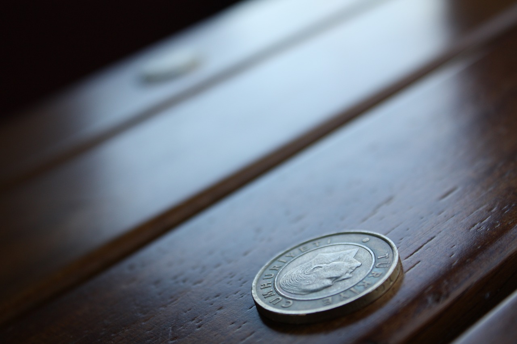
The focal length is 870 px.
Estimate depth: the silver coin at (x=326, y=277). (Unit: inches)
5.8 in
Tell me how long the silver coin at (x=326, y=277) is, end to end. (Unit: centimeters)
2.5 cm
